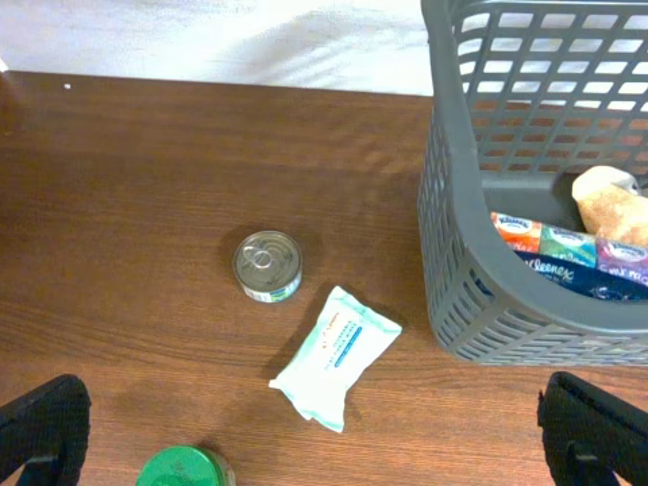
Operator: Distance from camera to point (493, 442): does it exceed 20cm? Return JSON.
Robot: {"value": true}
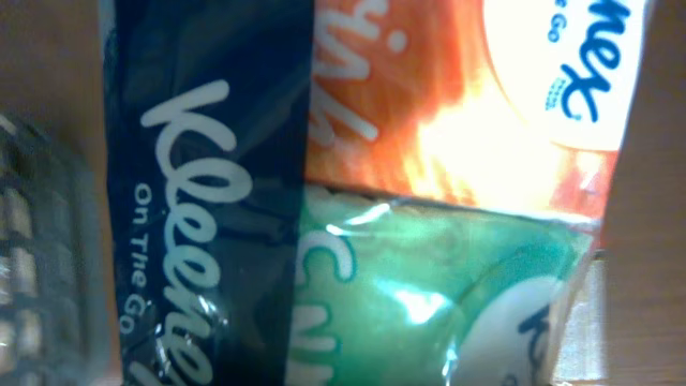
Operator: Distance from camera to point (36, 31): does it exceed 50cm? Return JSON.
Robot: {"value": false}
